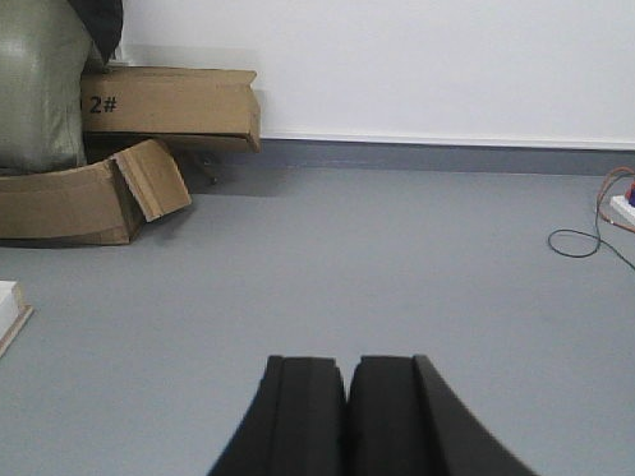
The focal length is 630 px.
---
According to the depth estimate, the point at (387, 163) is 7.5 ft from the camera.
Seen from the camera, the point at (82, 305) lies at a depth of 5.4 ft.
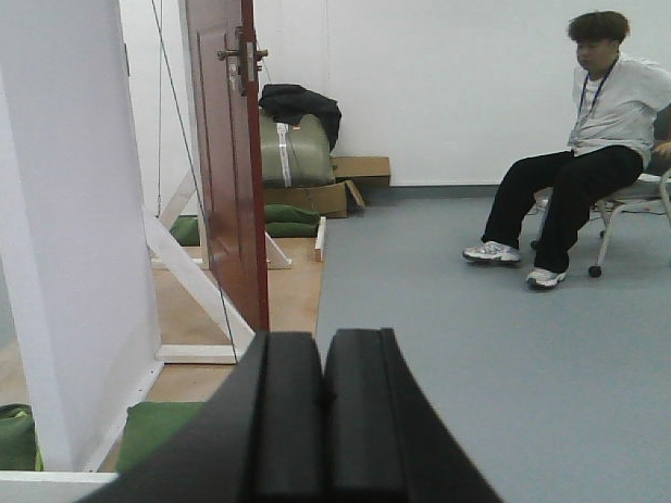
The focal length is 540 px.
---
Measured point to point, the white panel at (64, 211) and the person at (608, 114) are 7.7 ft apart.
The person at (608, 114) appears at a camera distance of 8.3 ft.
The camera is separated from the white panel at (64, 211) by 4.2 ft.
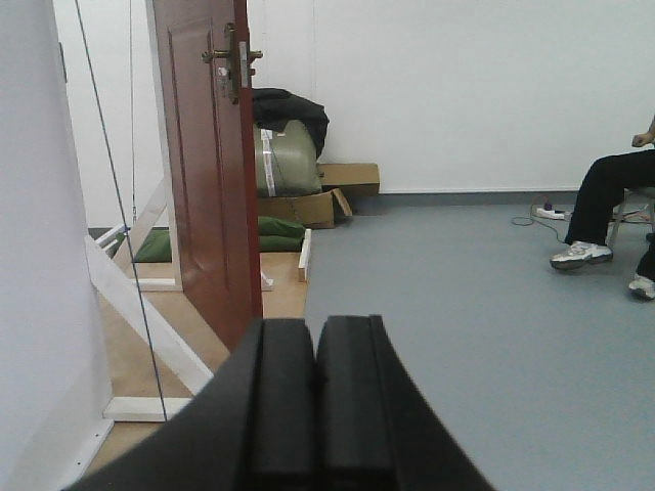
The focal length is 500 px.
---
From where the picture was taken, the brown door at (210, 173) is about 6.0 ft away.
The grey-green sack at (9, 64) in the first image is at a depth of 5.4 ft.
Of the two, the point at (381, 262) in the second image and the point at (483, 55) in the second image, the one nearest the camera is the point at (381, 262) in the second image.
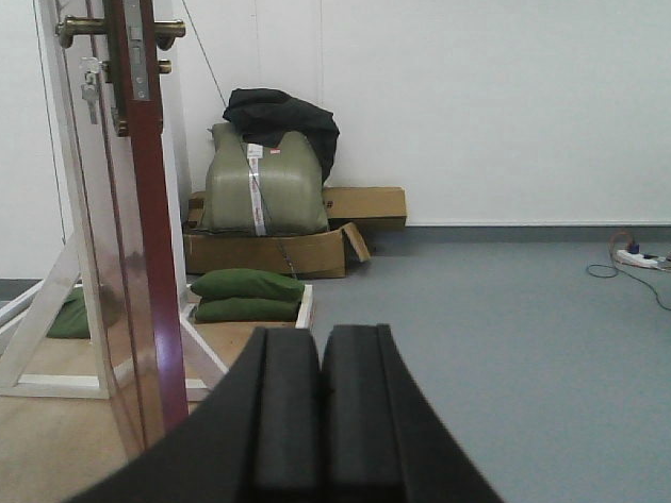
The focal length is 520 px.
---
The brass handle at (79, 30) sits 2.3 ft from the camera.
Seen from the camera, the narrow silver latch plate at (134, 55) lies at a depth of 2.4 ft.
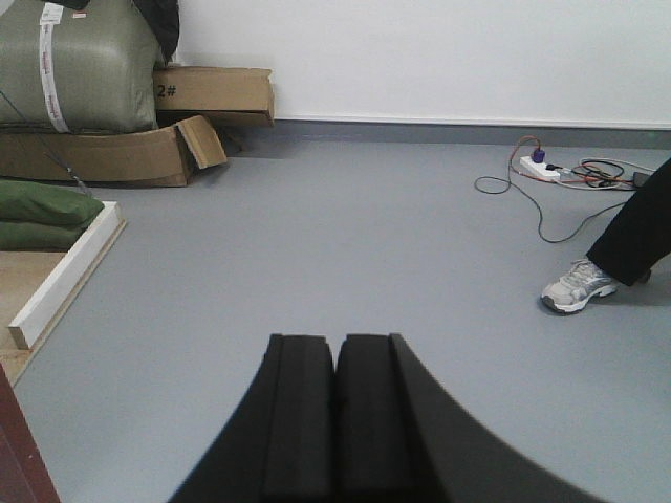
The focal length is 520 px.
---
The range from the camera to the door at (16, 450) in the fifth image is 2.9 ft.
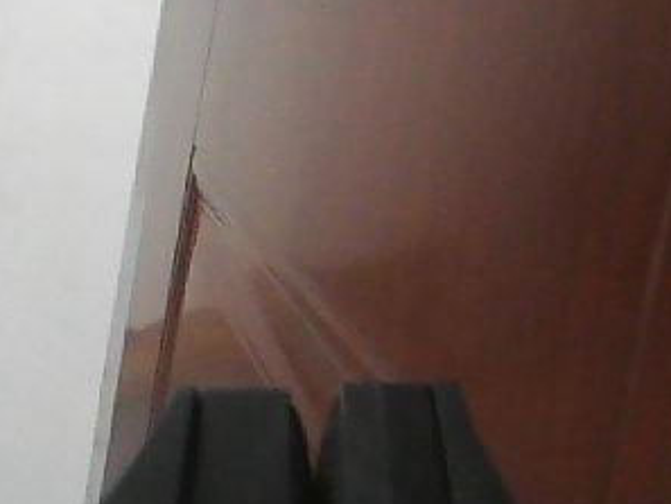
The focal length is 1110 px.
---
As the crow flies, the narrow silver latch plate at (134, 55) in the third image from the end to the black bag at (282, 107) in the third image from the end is 6.6 ft.
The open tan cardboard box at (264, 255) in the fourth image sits 8.6 ft from the camera.
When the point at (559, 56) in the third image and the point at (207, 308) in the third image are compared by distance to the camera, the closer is the point at (207, 308) in the third image.
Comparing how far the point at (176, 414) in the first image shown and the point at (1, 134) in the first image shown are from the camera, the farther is the point at (1, 134) in the first image shown.
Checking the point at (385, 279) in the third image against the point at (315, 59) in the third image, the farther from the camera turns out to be the point at (315, 59) in the third image.
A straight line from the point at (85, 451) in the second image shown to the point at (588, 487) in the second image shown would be 4.2 ft long.
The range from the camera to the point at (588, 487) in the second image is 4.6 ft.
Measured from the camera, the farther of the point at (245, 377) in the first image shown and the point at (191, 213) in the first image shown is the point at (191, 213) in the first image shown.
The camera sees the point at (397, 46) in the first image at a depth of 6.7 ft.
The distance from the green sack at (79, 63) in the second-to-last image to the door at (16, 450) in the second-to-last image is 5.0 ft.
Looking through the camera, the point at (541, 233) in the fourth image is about 10.3 ft away.
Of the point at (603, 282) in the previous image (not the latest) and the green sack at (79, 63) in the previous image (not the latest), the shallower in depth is the point at (603, 282) in the previous image (not the latest).
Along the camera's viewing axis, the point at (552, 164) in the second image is 9.0 ft out.
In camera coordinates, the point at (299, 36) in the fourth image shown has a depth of 9.2 ft.
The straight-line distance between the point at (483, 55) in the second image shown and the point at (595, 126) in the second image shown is 5.3 ft.
